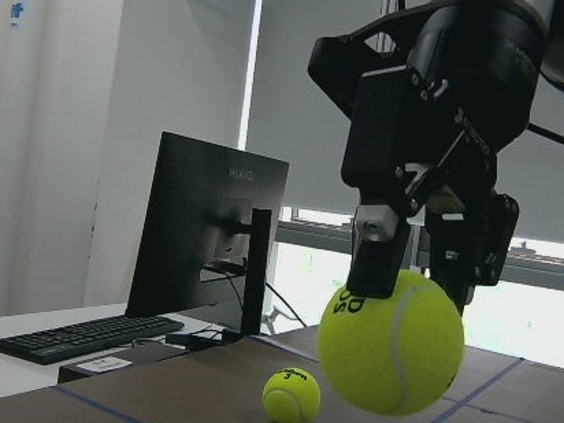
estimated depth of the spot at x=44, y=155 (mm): 2521
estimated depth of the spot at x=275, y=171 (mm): 1459
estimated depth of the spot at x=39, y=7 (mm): 2495
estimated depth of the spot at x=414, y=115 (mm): 275
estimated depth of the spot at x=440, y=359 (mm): 295
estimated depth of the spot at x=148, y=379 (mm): 872
